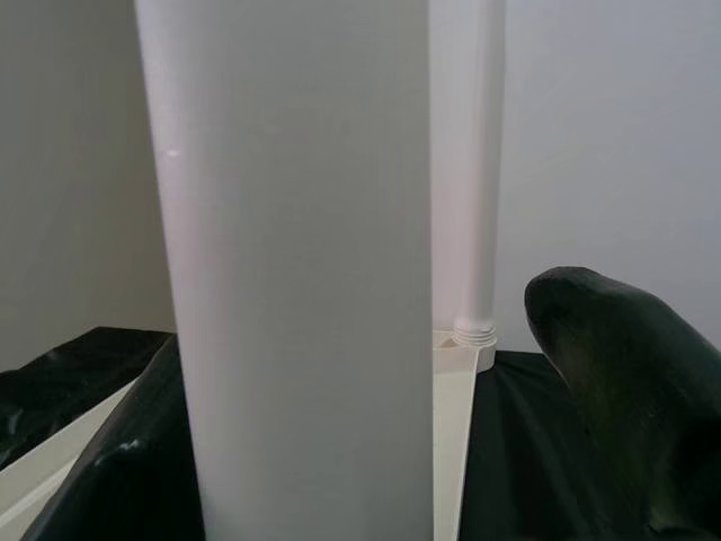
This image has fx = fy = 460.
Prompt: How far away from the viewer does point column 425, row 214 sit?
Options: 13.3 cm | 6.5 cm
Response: 6.5 cm

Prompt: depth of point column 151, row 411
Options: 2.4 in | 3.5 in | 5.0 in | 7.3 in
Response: 2.4 in

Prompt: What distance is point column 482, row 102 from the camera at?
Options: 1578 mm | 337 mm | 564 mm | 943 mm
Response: 564 mm

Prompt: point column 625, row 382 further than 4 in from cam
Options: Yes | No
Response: No

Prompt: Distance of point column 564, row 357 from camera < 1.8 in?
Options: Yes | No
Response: No

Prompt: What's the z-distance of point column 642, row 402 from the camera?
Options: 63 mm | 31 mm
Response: 63 mm

